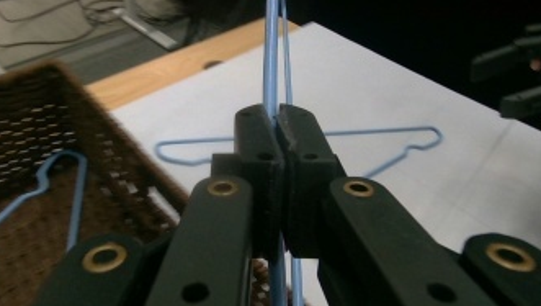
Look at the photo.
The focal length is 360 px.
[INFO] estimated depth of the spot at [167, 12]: 2.071 meters
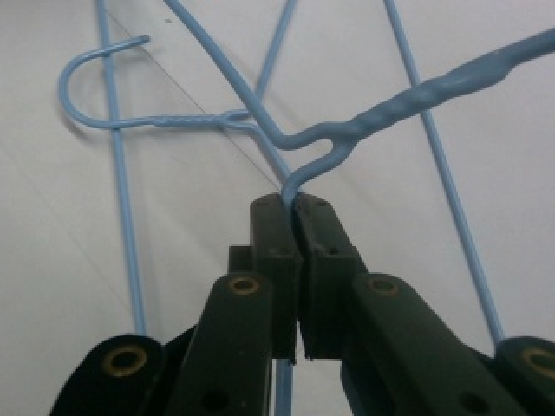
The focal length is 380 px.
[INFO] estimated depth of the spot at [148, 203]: 0.181 meters
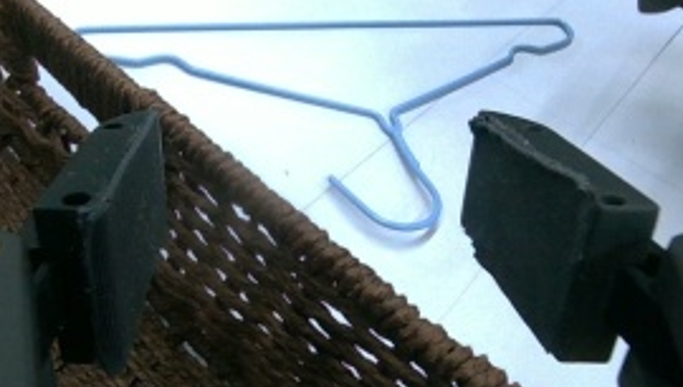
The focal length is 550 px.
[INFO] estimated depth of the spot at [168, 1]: 0.402 meters
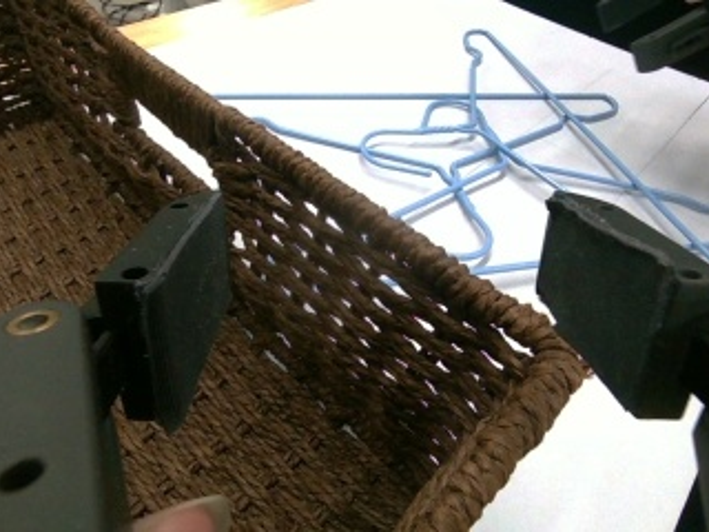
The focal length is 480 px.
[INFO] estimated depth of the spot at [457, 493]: 0.091 meters
